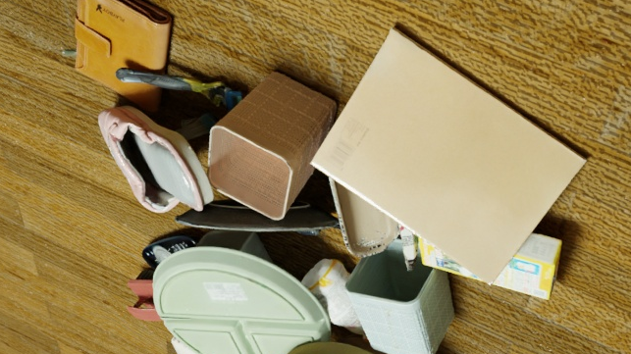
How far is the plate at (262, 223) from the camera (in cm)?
97.9
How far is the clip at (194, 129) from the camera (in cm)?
102.1
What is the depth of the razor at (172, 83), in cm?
96.2
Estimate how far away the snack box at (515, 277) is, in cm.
90.6
